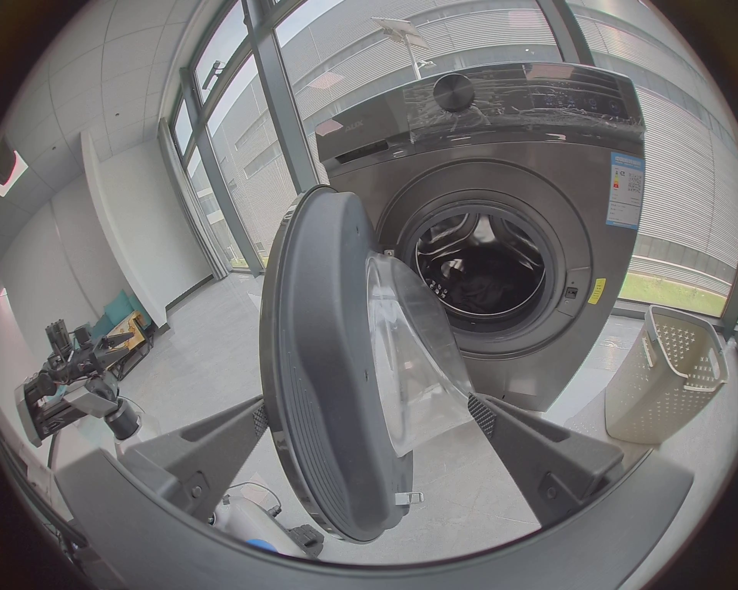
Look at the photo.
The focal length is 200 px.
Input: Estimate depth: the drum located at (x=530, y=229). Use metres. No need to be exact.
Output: 0.26 metres
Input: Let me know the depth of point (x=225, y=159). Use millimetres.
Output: 1588 millimetres
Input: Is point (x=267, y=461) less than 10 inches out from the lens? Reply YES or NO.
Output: NO
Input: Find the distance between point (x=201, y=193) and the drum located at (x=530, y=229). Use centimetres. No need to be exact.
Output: 359 centimetres
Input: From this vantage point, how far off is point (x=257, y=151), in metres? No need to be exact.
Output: 1.32 metres
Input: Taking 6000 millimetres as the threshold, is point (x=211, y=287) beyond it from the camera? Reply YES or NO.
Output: NO
